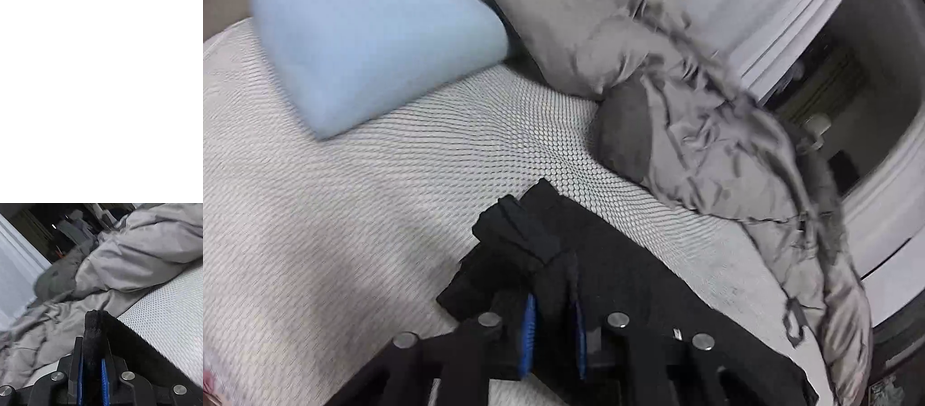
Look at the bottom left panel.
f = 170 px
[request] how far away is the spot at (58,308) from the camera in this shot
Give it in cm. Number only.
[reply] 74.0
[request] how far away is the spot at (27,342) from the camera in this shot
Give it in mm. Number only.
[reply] 766
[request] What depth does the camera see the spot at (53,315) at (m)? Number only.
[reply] 0.739
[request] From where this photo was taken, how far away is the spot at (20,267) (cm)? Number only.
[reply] 165.1
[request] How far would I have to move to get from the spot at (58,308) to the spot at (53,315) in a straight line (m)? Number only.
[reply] 0.040
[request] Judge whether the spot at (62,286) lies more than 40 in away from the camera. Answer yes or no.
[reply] No
